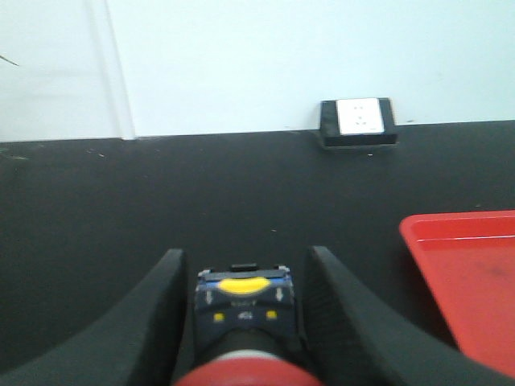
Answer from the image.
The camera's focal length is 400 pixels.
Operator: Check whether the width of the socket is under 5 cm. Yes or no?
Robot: no
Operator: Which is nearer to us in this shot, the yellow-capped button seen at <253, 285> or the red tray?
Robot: The yellow-capped button is nearer.
